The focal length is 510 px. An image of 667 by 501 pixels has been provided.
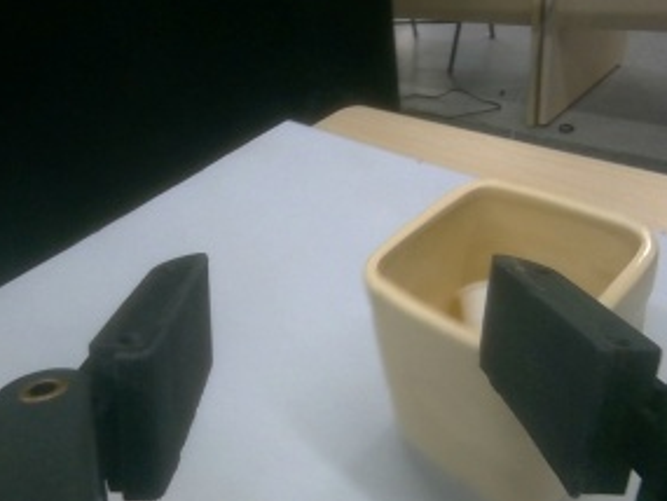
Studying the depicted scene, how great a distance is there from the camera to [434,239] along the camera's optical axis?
0.221 metres

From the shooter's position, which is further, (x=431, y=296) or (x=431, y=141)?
(x=431, y=141)

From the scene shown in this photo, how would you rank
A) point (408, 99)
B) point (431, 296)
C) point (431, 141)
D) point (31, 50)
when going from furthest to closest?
1. point (408, 99)
2. point (31, 50)
3. point (431, 141)
4. point (431, 296)

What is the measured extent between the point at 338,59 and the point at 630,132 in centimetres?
101.8

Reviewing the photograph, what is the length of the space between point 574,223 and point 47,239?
0.788 m

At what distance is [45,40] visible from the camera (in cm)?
70.2

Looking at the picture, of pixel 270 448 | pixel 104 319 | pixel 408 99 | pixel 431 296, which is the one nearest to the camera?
pixel 431 296

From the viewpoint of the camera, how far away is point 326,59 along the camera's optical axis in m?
1.244

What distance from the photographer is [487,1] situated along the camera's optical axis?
159.9 cm

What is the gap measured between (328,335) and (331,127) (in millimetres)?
341

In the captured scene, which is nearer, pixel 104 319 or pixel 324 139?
pixel 104 319

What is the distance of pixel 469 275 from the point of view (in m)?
0.246

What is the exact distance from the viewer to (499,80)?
2126mm

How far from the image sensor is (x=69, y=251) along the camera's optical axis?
46.1 cm

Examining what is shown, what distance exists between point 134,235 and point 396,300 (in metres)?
0.352

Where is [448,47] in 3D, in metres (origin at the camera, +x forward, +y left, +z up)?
(2.494, -0.549, 0.976)

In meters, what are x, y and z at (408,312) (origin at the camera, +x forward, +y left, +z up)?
(0.178, -0.026, -0.021)

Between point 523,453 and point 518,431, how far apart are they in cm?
1.4

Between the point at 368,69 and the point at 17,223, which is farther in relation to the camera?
the point at 368,69

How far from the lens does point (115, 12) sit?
0.780 metres

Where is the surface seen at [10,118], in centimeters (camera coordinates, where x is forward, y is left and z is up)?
(68.9, 45.7, 18.7)

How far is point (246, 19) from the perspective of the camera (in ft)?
3.320

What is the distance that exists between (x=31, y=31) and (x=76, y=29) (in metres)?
0.068
